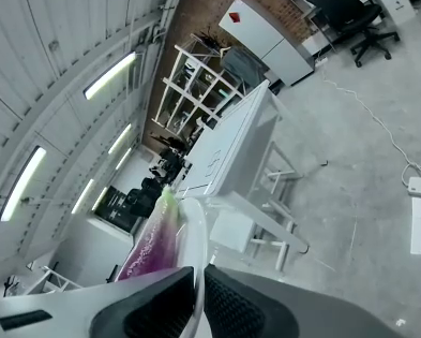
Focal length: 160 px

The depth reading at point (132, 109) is 17.3 ft.
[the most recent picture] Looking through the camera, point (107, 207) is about 16.2 ft away.
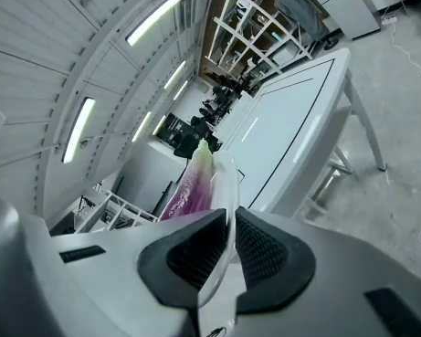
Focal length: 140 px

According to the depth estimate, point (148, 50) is 8.1 ft from the camera.
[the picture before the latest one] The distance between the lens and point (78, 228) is 14.7 ft.
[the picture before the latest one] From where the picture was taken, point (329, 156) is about 3.8 ft away.
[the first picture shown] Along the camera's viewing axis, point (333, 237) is 2.6 ft out.
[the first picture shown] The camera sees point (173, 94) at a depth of 15.0 ft.
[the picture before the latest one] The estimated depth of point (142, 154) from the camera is 18.9 ft.
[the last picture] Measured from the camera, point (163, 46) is 8.9 ft away.
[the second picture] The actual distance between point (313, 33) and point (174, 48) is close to 13.1 ft.
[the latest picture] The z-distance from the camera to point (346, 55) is 0.7 ft.
